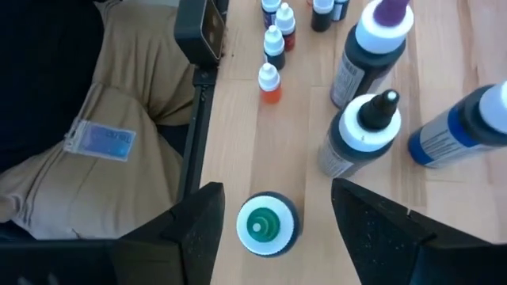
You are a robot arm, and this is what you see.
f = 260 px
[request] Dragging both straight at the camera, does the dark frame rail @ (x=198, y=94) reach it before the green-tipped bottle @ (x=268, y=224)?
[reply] no
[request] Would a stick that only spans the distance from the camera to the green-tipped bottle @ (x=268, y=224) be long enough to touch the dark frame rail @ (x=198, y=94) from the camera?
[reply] no
